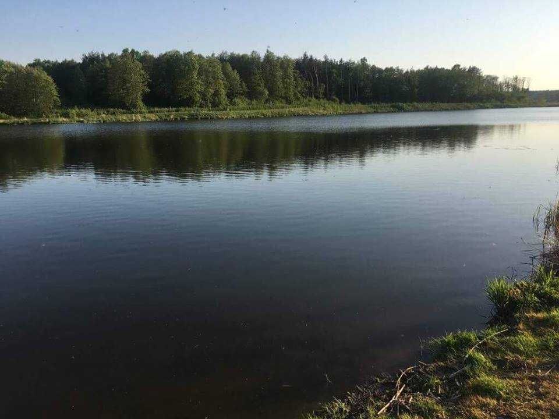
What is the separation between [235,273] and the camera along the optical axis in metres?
10.2

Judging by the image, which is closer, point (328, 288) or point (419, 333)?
point (419, 333)

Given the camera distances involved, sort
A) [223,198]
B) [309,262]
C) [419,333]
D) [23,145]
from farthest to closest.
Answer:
1. [23,145]
2. [223,198]
3. [309,262]
4. [419,333]

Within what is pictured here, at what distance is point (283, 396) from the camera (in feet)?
19.7

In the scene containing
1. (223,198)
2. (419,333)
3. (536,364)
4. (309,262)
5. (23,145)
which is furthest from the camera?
(23,145)

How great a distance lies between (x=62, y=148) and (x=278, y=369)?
3668 centimetres

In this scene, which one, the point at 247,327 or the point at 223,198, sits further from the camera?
the point at 223,198

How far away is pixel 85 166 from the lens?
27500 millimetres

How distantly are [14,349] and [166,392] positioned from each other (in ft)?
9.95

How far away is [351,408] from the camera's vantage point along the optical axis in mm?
5492

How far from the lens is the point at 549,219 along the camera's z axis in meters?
12.7

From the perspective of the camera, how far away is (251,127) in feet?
202

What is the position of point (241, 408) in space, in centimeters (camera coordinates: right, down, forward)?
(-51, 269, 579)

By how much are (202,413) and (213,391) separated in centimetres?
42

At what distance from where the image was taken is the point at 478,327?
776cm

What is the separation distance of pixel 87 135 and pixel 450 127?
152ft

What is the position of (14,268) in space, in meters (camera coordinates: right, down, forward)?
(-6.57, 1.46, 10.65)

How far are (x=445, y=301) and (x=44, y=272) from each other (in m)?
9.25

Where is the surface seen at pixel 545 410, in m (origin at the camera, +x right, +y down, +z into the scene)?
(2.96, 2.24, 4.78)

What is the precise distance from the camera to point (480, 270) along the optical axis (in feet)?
34.0

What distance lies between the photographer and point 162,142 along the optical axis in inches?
1620

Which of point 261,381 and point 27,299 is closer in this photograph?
point 261,381

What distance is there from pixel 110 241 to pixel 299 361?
26.4 feet
